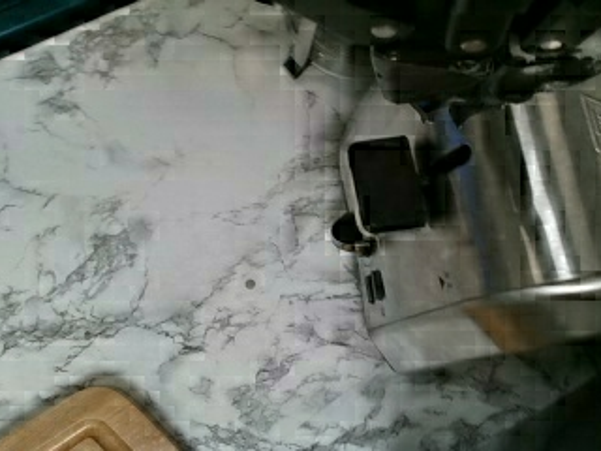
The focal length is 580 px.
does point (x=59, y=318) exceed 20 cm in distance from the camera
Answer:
yes
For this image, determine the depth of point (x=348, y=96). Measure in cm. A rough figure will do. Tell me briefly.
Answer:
Roughly 39 cm.
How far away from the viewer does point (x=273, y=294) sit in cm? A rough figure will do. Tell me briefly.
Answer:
About 35 cm.
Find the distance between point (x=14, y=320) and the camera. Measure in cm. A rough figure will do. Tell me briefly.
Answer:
About 33 cm.
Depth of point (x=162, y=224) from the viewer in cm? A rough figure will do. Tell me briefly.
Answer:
Depth: 35 cm.
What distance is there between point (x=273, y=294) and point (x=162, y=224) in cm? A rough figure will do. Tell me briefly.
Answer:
approx 8 cm
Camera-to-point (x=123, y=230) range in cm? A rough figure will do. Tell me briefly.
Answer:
I'd estimate 35 cm.
